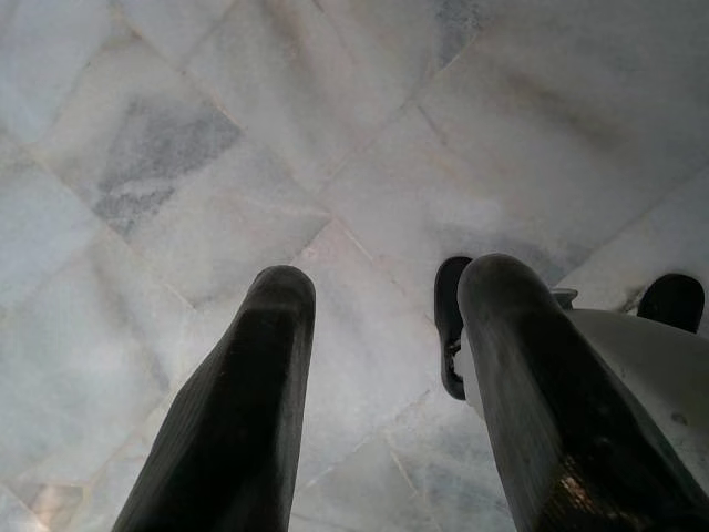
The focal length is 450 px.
Is the camera more than 40 inches away from the pale marble floor tiles near (x=222, y=165)? Reply YES or NO.
NO
